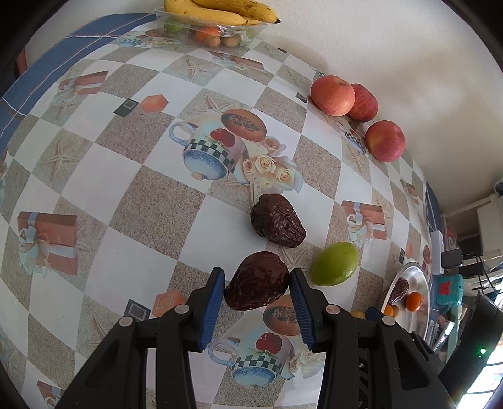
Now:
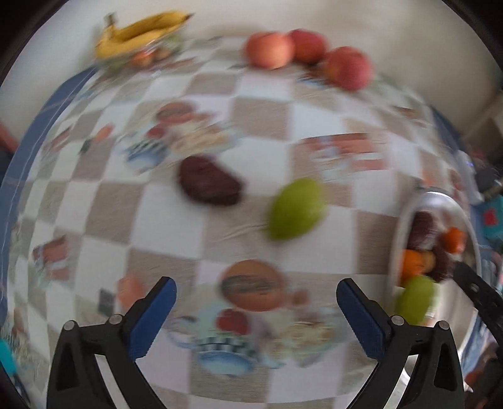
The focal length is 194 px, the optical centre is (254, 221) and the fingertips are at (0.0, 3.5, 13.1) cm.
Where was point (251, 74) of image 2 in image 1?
[312, 113]
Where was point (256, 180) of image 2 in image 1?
[308, 228]
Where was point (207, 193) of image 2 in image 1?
[282, 237]
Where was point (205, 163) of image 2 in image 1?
[290, 208]
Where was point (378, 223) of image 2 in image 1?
[372, 281]
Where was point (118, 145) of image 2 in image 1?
[173, 128]
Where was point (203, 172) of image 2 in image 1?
[287, 217]
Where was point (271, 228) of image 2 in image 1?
[310, 274]
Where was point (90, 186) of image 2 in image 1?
[127, 164]
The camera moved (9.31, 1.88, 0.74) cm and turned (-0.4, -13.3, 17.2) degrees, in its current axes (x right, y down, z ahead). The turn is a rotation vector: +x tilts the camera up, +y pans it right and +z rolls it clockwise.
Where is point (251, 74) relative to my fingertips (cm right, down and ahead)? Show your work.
Same point in image 1: (312, 113)
Lens distortion: too large to triangulate
Depth ≈ 21.0 cm
Right of the camera ≈ -0.4 cm
Down from the camera ≈ -20.2 cm
From the fingertips = (right, down, depth) - fingertips = (-0.4, -20.2, 21.0) - (0.0, 3.5, 13.1) = (-0.4, -23.7, 7.9) cm
Between the fingers? no
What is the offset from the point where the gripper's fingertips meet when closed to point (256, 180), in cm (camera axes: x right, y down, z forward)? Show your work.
Same point in image 1: (308, 228)
Lens distortion: small
Corrected for the turn = (308, 228) rotated by (0.4, 13.3, -17.2) degrees = (360, 202)
Shift in x = 360 - 256 = 104 px
Pixels from centre = 360 - 254 = 106 px
Depth = (focal length · move right - pixels from centre · move ahead) / shift = (194 · 9.31 - 106 · 0.74) / 104 = (1806.14 - 78.44) / 104 = 1727.7 / 104 = 16.6 cm
Right of the camera = (x - centre x) · depth / focal length = (256 - 254) · 16.6 / 194 = 0.2 cm
Down from the camera = (y - centre y) · depth / focal length = (180 - 221) · 16.6 / 194 = -3.5 cm
From the fingertips = (right, down, depth) - fingertips = (0.2, -3.5, 16.6) - (0.0, 3.5, 13.1) = (0.2, -7.0, 3.5) cm
Between the fingers? no
